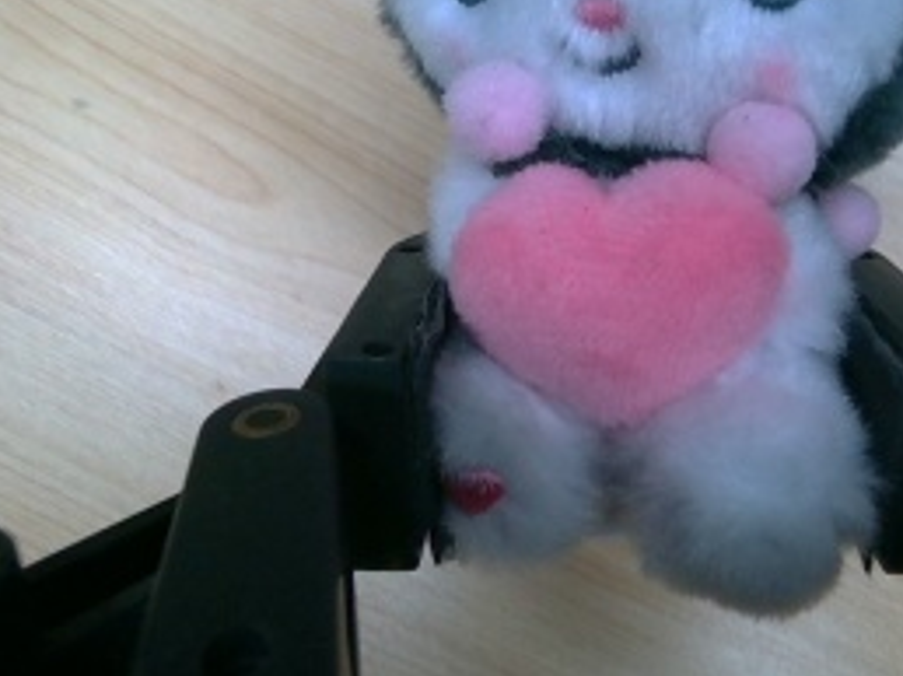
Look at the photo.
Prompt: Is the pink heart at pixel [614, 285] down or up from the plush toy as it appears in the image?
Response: down

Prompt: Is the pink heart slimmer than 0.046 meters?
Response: yes

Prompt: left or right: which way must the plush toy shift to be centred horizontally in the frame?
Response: left

